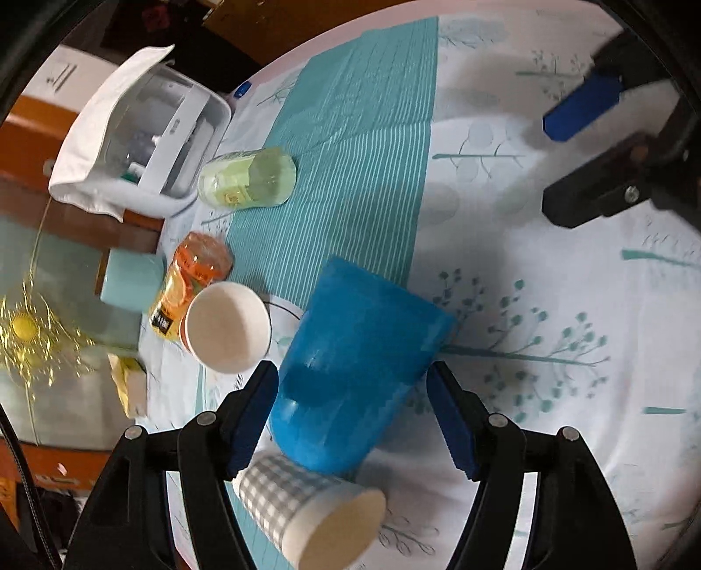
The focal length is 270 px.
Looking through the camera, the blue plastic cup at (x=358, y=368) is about 10.6 cm away.
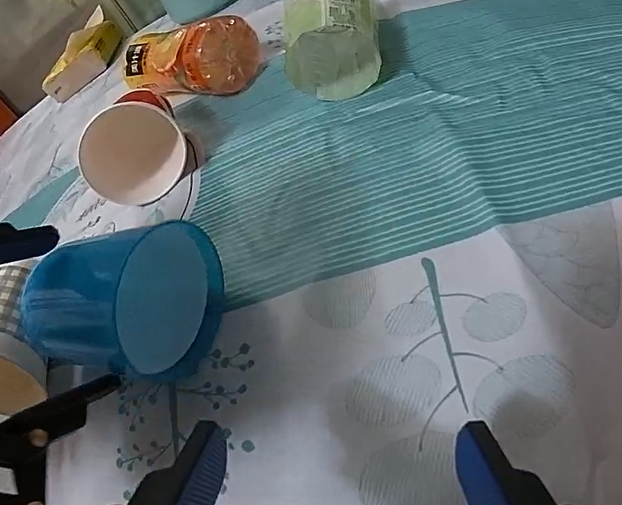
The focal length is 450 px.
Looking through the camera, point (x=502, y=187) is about 18.6 cm away.
